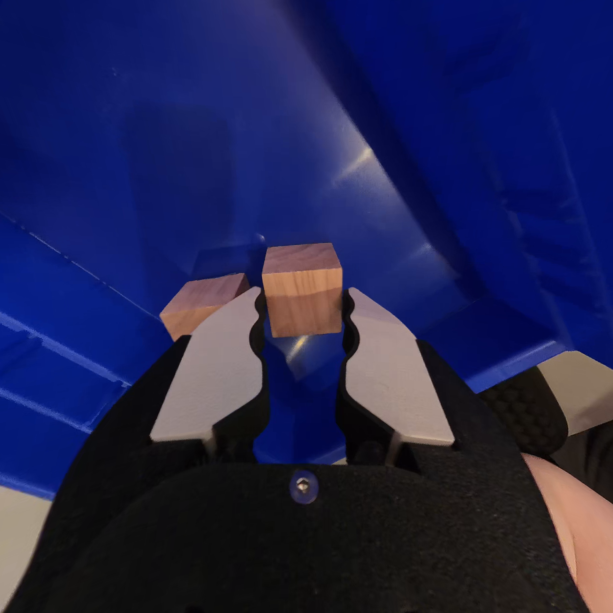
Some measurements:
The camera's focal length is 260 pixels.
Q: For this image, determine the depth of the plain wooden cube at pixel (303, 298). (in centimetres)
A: 12.8cm.
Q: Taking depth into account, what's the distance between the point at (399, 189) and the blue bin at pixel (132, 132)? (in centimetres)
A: 13.8cm.
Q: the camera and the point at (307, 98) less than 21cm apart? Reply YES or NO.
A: YES.
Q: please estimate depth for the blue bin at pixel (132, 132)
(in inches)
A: 4.9in.
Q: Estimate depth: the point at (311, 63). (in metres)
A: 0.114m.
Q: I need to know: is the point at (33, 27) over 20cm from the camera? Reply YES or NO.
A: NO.
